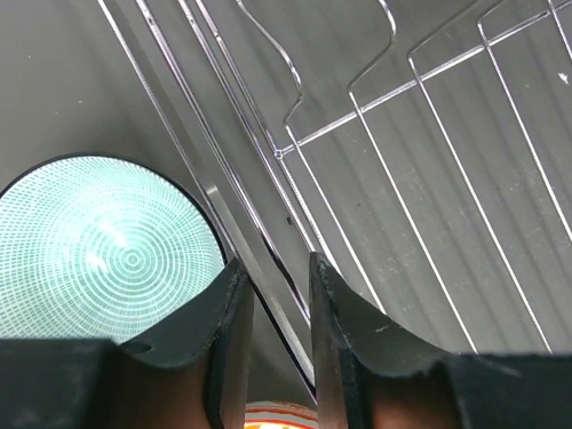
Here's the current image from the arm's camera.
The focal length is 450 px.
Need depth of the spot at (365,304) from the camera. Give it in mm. 98 mm
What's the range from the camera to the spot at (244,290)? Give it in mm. 109 mm
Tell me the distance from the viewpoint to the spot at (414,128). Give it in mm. 221 mm
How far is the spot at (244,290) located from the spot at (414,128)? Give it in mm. 147 mm
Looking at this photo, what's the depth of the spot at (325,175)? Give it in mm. 228 mm
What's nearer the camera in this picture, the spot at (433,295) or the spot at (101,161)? the spot at (101,161)
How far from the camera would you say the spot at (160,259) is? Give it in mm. 229 mm
